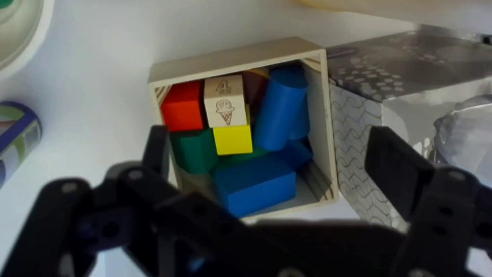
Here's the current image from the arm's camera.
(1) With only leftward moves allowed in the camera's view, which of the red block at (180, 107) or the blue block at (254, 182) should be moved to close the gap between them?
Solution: the blue block
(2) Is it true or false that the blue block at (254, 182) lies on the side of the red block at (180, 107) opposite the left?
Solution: true
